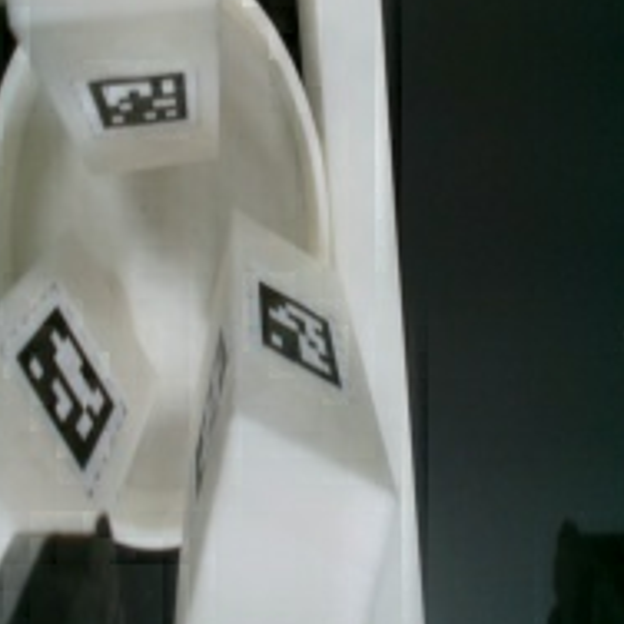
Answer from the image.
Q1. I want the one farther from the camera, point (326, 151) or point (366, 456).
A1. point (326, 151)

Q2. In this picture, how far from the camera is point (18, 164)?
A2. 15.8 cm

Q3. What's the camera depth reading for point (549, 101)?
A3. 20.8 cm

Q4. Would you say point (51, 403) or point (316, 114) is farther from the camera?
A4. point (316, 114)

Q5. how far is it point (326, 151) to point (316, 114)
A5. 0.9 cm

